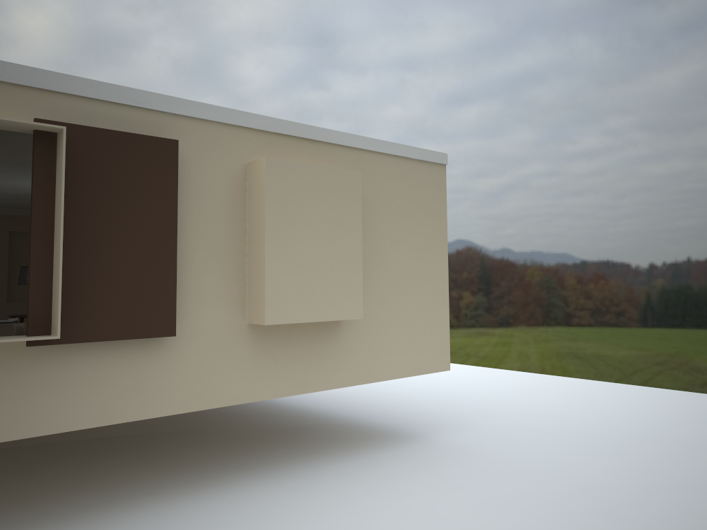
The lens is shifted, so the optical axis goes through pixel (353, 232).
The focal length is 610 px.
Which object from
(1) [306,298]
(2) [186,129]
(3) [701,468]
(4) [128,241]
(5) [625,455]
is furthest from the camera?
(5) [625,455]

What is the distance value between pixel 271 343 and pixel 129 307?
133cm

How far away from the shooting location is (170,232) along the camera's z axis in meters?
4.54

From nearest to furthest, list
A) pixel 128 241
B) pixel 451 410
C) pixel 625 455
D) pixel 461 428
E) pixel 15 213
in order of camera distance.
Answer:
pixel 128 241 < pixel 625 455 < pixel 461 428 < pixel 451 410 < pixel 15 213

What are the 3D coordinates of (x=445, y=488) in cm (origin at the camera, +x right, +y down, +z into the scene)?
(76, 211, 503)

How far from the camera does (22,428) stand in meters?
3.92

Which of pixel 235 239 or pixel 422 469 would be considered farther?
pixel 422 469

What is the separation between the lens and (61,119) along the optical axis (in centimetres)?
421

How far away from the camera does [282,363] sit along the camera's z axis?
17.3ft

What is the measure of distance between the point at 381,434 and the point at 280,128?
360 centimetres

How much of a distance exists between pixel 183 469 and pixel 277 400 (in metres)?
3.27

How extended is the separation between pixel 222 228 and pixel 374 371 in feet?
7.01

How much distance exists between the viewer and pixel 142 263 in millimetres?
4386

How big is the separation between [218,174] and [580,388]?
23.6ft

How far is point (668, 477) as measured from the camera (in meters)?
5.24

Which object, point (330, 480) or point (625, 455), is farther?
point (625, 455)

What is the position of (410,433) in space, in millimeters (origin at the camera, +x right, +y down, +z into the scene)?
(637, 2254, 6837)

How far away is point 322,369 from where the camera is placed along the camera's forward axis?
5550mm

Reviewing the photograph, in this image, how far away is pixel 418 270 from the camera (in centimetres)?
649

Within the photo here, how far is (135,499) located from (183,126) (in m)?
2.97

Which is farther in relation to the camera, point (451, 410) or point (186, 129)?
point (451, 410)

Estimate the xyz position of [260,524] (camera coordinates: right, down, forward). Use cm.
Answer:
(-65, 206, 431)

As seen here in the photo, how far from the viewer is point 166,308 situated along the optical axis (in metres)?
4.48
